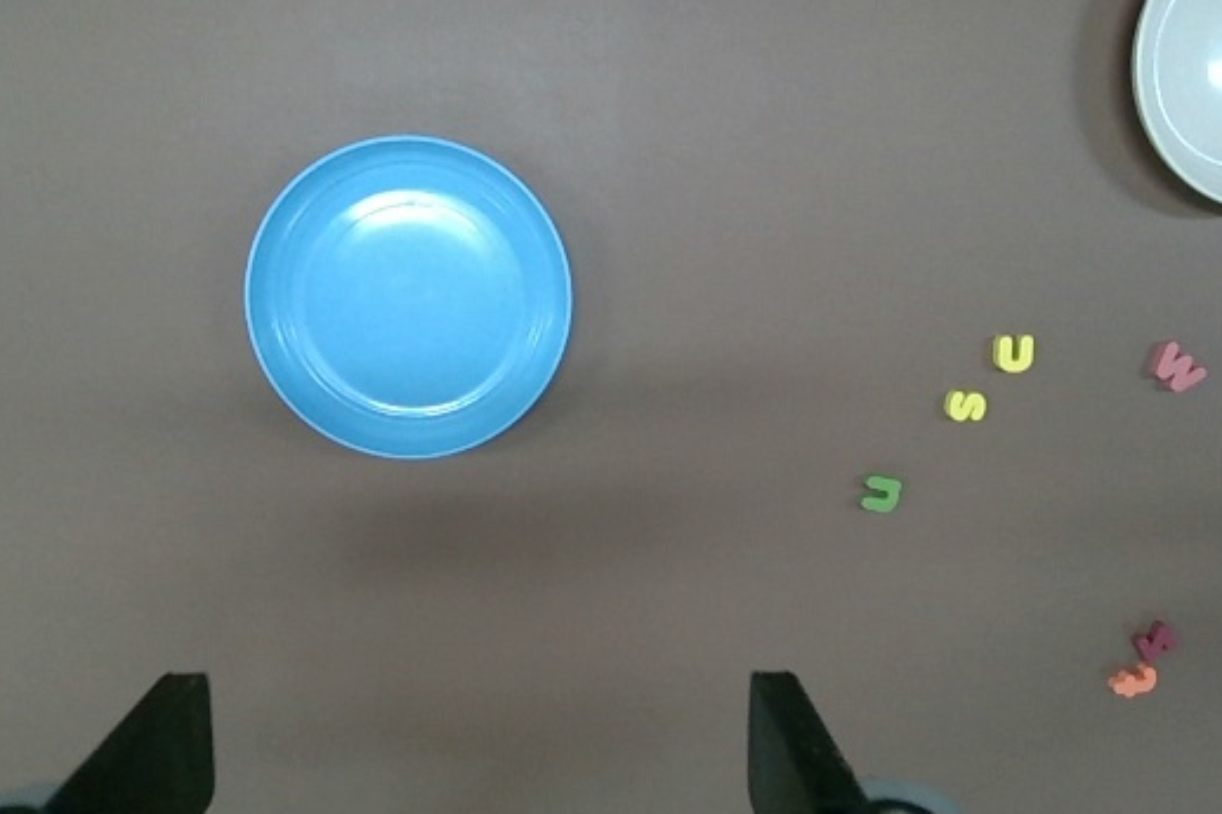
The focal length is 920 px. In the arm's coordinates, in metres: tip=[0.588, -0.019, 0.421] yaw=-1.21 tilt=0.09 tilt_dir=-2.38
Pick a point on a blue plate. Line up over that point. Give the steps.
Blue plate: pixel (409, 270)
Where the gripper would land: (499, 328)
Gap right in the picture ≈ -0.055 m
Gap up in the picture ≈ 0.039 m
Picture right, in the arm's axes = (cos(yaw), sin(yaw)) = (cos(-1.21), sin(-1.21)) = (0.353, -0.936)
Picture up, in the arm's axes = (-sin(yaw), cos(yaw)) = (0.936, 0.353)
Move = gap right · picture right + gap up · picture up = -0.055 · (0.353, -0.936) + 0.039 · (0.936, 0.353) = (0.017, 0.065) m
Target = tip + move = (0.588, -0.019) + (0.017, 0.065) = (0.605, 0.046) m
Distance to move = √(0.017² + 0.065²) = 0.067 m
Already lined up (within 0.02 m)? 0.067 ≥ 0.02, so no
